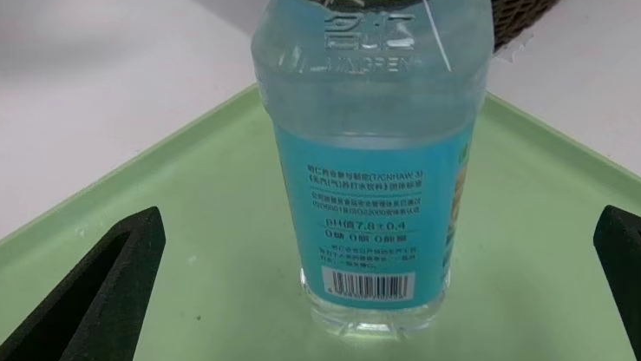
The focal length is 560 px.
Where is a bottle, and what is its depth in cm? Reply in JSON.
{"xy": [372, 44], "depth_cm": 12.4}
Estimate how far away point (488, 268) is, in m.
0.24
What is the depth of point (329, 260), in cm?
18.6
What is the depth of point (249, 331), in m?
0.23
